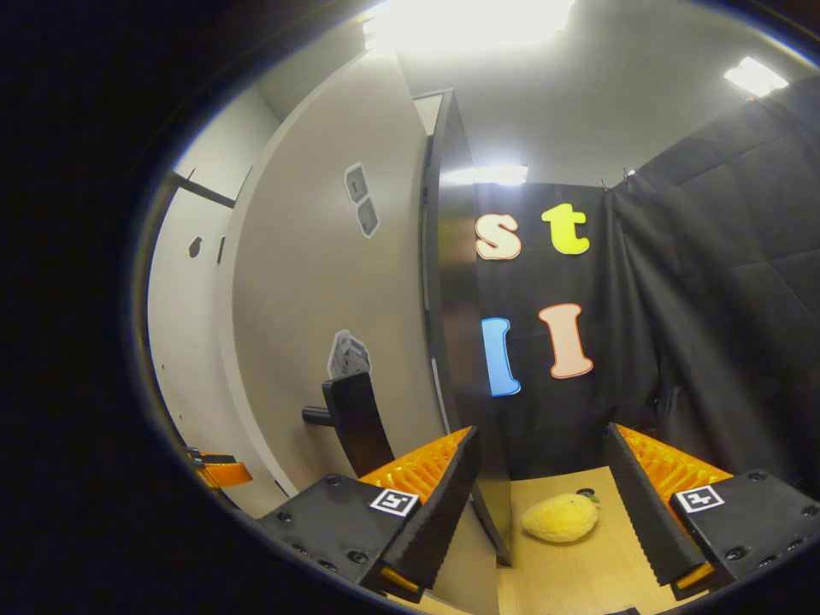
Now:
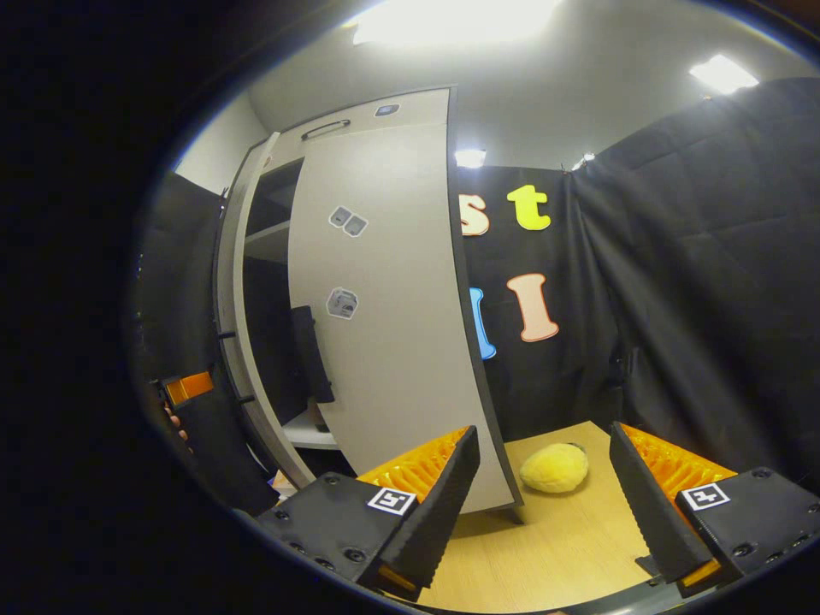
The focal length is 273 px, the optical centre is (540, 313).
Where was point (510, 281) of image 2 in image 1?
[542, 312]
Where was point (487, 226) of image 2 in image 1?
[519, 249]
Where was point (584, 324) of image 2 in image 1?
[621, 361]
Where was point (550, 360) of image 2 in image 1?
[580, 399]
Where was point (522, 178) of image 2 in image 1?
[558, 196]
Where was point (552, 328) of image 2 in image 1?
[586, 365]
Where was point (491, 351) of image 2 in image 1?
[514, 386]
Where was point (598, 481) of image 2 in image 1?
[604, 532]
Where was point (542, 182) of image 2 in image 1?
[581, 200]
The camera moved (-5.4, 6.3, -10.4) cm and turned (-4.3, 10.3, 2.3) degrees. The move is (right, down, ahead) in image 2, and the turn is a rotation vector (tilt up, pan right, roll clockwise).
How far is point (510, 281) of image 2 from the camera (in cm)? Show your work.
In image 1: (542, 312)
Lens distortion: small
With the camera's turn undone = (542, 312) rotated by (4.3, -10.3, -2.3) degrees = (492, 292)
Disparity in x = 492 - 510 = -18 px
Pixels from centre = 492 - 540 = -48 px
Depth = (focal length · move right - pixels from centre · move ahead) / disparity = (273 · (-5.4) - (-48) · (-10.4)) / (-18) = (-1474.2 - 499.2) / (-18) = -1973.4 / (-18) = 109.6 cm
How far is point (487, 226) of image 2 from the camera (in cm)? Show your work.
In image 1: (519, 249)
Lens distortion: too large to triangulate
Depth by eye ≈ 107.4 cm
